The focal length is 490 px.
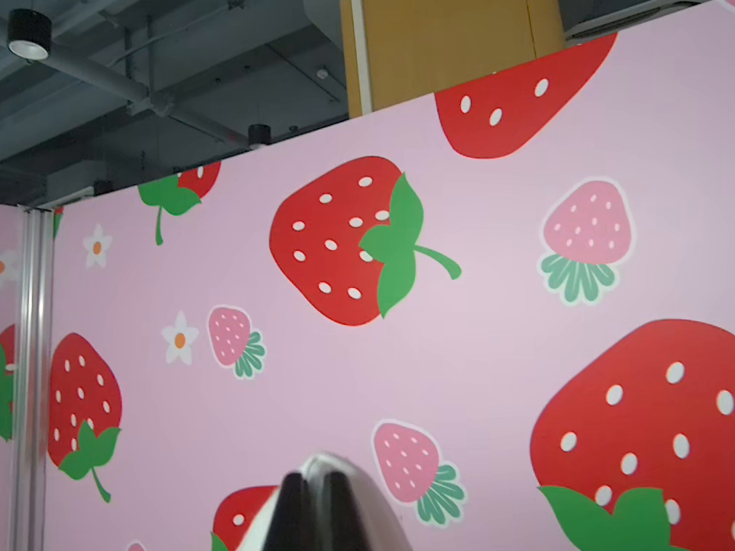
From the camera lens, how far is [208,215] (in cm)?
59.4

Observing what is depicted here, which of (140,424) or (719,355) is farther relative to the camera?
(140,424)

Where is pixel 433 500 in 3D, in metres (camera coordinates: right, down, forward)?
(0.057, 0.190, 0.478)

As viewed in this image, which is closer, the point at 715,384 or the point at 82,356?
the point at 715,384

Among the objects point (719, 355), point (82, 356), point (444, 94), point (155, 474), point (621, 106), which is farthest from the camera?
point (82, 356)

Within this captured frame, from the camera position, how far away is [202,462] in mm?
588

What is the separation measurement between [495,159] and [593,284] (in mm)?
130

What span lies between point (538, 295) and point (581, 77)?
0.181m

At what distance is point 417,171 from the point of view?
1.601 ft

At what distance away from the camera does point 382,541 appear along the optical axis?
10.4 cm

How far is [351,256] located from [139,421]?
0.363m

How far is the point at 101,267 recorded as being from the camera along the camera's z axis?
67.2 centimetres

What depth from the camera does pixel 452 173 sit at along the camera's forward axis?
0.474m

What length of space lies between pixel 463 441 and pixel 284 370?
198mm

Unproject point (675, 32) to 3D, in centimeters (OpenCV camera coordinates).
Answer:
(24.5, -18.5, 40.4)

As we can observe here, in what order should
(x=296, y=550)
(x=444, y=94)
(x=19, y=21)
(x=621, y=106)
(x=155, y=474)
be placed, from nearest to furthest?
(x=296, y=550) → (x=621, y=106) → (x=444, y=94) → (x=155, y=474) → (x=19, y=21)

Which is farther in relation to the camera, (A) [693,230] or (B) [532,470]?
(B) [532,470]

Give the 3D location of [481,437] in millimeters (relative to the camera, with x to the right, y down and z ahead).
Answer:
(97, 132, 461)

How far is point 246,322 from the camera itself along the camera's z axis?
568 millimetres

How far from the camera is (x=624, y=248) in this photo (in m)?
0.418

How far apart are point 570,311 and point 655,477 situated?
4.95 inches

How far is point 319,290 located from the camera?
1.739 ft

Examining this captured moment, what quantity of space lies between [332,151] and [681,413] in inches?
14.65
